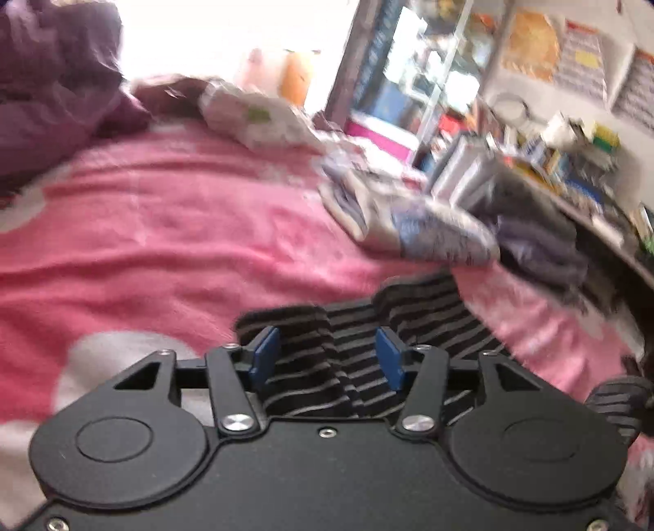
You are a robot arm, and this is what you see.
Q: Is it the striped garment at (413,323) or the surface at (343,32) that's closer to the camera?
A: The striped garment at (413,323)
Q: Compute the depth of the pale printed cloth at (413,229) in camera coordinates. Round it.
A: Approx. 32 cm
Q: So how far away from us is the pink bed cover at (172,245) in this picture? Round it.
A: Approx. 21 cm
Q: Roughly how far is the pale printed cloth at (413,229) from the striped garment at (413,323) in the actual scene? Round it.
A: Approx. 15 cm
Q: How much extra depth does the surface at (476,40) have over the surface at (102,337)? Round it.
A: Approx. 118 cm
